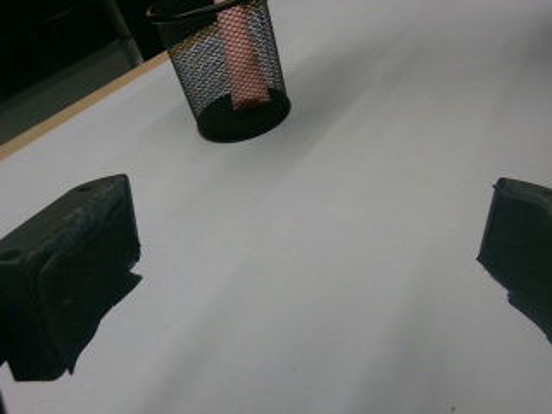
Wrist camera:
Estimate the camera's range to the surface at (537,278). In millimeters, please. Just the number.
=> 72
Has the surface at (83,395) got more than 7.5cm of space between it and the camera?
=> yes
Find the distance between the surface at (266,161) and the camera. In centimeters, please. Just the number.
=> 27.2
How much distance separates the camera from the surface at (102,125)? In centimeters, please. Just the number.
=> 38.6
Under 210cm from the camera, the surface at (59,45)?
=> yes
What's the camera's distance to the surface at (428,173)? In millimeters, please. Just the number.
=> 226
